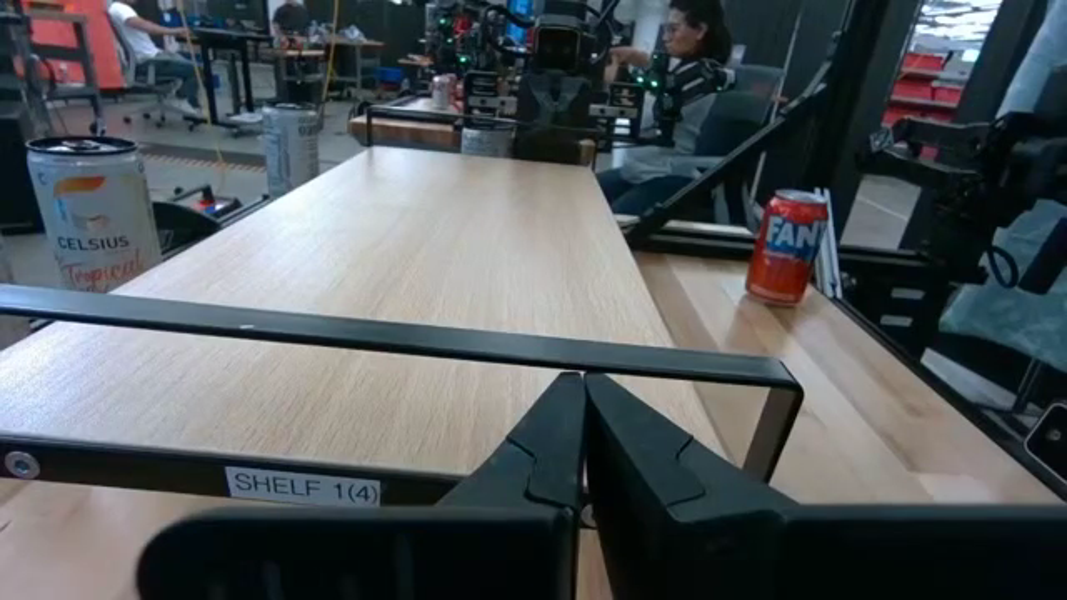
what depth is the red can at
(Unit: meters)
0.578 m

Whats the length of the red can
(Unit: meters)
0.126 m

